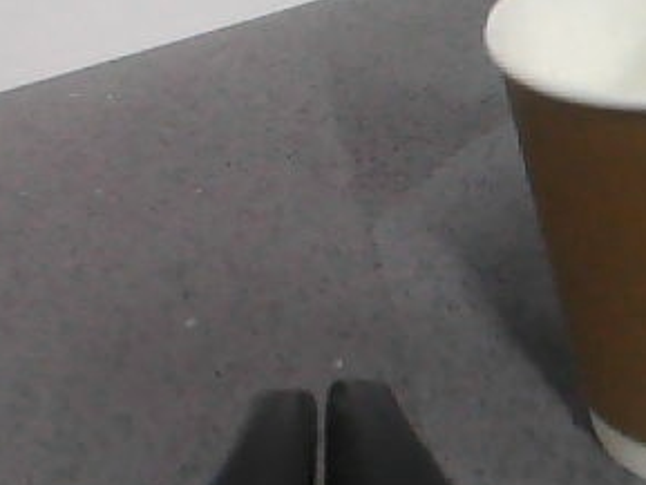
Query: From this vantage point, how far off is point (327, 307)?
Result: About 388 mm
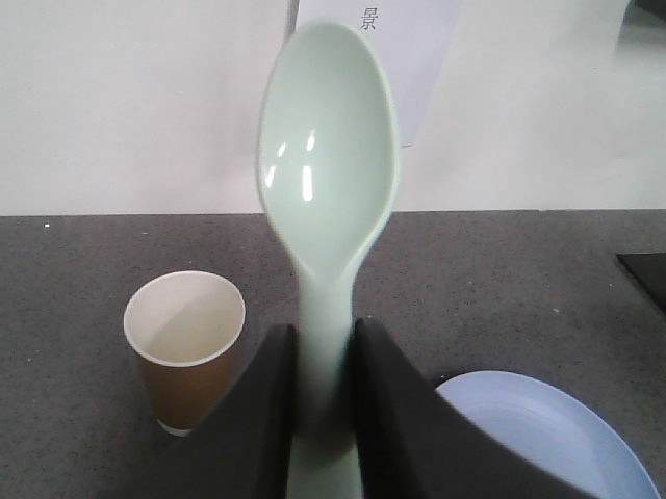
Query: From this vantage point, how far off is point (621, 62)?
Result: About 650 mm
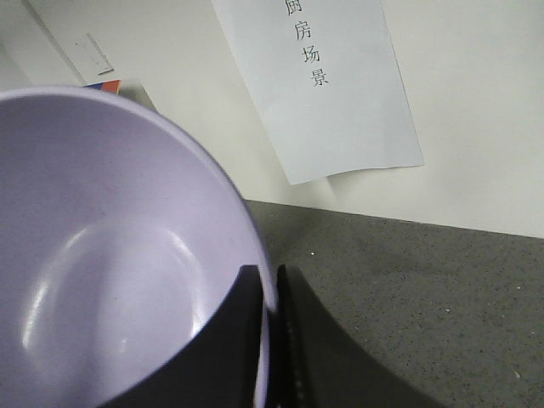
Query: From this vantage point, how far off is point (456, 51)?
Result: About 468 mm
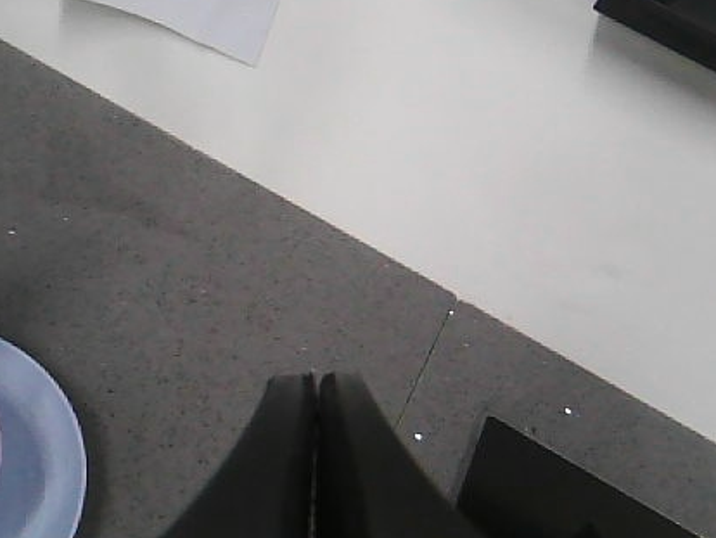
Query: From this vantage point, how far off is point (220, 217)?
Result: About 737 mm
